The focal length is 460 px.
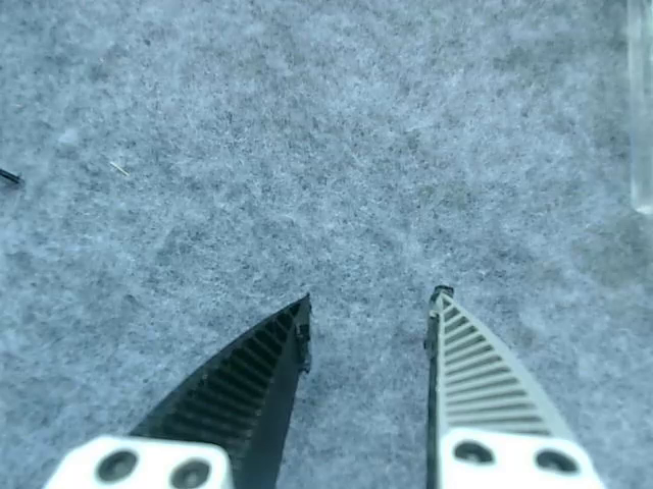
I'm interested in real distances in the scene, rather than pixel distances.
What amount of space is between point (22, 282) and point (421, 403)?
11.8 centimetres

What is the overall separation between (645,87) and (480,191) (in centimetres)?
5.8

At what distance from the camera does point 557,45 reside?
0.444ft

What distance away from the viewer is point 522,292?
5.16 inches

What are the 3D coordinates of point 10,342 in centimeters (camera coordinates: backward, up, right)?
(-13.0, -2.7, -8.9)

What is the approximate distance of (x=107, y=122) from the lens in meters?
0.13

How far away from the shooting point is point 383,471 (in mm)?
130

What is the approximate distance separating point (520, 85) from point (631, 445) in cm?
10.7

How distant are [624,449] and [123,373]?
0.465ft

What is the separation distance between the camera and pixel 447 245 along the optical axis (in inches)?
5.19

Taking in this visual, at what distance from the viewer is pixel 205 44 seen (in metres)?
0.14

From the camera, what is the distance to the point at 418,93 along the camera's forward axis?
0.440 ft

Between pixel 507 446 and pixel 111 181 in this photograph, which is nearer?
pixel 507 446

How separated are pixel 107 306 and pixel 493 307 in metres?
0.11

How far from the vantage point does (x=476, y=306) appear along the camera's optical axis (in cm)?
13.1

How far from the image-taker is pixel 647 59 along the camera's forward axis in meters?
0.14

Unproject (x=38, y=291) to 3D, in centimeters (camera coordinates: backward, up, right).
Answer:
(-13.0, -1.3, -8.1)

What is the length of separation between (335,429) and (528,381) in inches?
2.42

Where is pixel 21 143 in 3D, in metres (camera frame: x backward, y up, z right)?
(-0.134, 0.030, -0.088)
